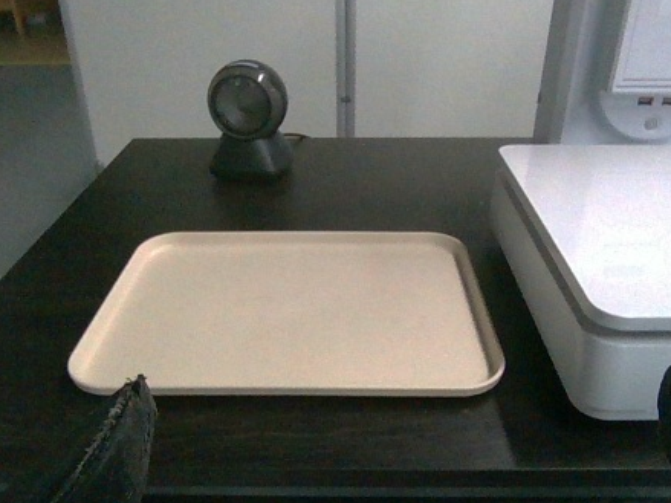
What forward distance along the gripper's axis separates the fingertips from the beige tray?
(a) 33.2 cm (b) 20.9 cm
(a) 33.2 cm
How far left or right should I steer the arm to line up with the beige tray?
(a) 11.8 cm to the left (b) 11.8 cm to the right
(a) 11.8 cm to the left
